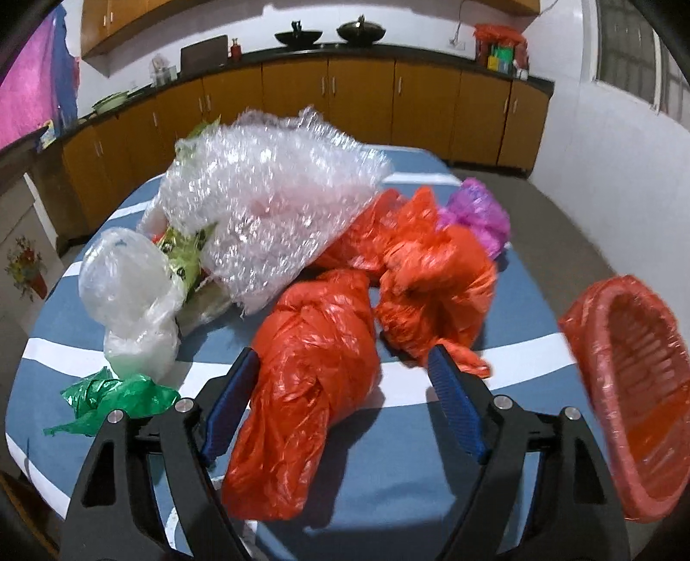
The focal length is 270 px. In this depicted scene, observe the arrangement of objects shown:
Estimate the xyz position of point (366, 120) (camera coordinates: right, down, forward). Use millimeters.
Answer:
(128, -946, 1362)

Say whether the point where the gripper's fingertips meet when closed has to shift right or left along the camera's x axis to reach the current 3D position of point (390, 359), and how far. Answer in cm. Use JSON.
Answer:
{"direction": "right", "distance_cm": 2.5}

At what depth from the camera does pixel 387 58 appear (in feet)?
3.547

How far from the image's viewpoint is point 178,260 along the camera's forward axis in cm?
14.1

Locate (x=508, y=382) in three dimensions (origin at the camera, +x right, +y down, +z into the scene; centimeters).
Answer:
(9.7, 6.0, 12.8)

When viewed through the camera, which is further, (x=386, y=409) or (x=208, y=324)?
(x=208, y=324)

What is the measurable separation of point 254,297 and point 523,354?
168 millimetres

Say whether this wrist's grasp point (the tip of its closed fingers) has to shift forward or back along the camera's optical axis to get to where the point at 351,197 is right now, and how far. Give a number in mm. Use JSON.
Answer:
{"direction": "forward", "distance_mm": 46}

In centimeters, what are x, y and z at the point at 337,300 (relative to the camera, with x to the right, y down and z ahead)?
(-0.4, 0.9, 11.7)

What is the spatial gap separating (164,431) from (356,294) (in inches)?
4.01

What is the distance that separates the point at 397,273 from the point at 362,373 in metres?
0.051

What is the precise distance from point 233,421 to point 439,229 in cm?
12.5

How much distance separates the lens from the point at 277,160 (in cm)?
14.6

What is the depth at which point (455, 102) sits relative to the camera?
125.2 centimetres

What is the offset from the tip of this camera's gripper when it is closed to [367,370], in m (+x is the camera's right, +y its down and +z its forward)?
(0.008, -0.001, -0.027)

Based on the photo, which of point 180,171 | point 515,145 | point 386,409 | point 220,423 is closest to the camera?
point 220,423

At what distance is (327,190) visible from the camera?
0.539 ft

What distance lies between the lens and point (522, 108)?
120.0cm

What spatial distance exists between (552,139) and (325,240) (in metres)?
2.045

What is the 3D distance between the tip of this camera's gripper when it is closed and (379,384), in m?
0.026

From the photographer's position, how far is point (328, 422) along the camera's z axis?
3.53 inches

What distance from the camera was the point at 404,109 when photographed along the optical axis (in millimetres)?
1313

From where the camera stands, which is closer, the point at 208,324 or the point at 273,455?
the point at 273,455

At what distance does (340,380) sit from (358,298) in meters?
0.043

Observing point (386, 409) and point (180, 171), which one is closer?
point (386, 409)

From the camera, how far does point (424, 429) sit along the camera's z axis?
115mm

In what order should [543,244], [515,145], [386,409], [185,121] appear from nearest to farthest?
[386,409], [543,244], [185,121], [515,145]
